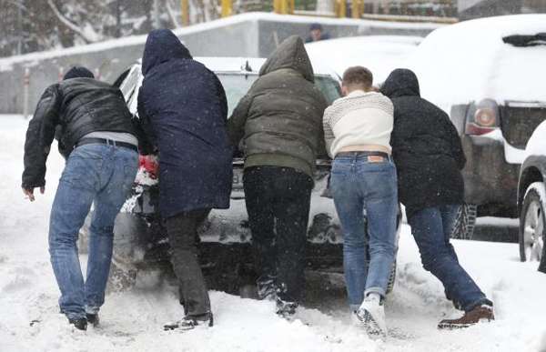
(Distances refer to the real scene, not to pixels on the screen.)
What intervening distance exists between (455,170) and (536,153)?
7.36 ft

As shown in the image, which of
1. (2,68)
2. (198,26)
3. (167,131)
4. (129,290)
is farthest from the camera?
(2,68)

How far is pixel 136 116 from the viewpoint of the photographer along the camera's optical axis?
41.7ft

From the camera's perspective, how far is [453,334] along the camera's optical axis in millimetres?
11570

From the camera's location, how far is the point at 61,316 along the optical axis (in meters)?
11.2

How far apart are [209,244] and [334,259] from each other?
2.93 ft

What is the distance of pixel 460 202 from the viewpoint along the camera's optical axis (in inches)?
487

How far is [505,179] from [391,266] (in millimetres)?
4839

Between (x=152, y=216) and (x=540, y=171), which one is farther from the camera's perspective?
(x=540, y=171)

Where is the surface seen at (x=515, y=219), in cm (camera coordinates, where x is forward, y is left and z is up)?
(2027, -245, -44)

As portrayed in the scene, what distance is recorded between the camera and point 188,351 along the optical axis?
10.3 m

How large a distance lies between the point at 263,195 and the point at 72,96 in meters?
1.29

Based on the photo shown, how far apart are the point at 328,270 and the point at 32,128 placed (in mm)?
2644

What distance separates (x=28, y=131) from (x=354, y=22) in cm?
3272

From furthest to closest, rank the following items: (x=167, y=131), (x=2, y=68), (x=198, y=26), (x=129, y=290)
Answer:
1. (x=2, y=68)
2. (x=198, y=26)
3. (x=129, y=290)
4. (x=167, y=131)

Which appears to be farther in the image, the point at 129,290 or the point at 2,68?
the point at 2,68

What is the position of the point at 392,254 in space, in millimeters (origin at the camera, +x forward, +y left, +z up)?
(11945, -713, -467)

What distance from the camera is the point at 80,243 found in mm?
16578

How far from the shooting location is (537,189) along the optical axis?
1430 centimetres

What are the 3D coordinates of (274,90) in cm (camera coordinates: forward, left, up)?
(1226, -1, 52)

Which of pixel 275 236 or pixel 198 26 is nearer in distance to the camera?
pixel 275 236

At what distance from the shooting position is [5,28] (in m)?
66.0

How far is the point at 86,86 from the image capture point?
11.8m
